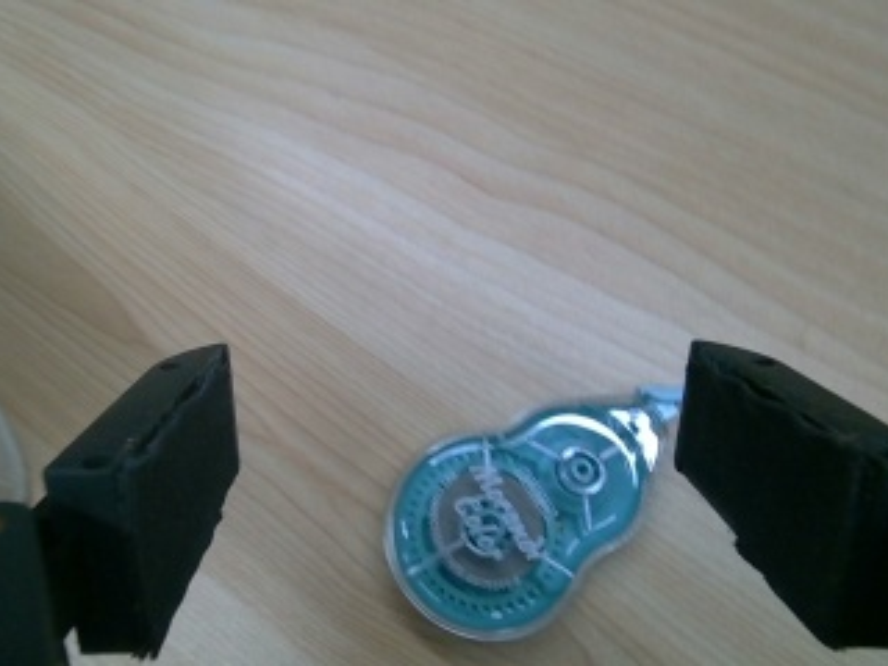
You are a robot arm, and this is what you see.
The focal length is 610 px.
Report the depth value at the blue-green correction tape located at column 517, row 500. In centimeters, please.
Approximately 15.1 cm.
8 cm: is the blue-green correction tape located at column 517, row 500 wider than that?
No
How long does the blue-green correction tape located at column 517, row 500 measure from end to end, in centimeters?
About 6.9 cm.
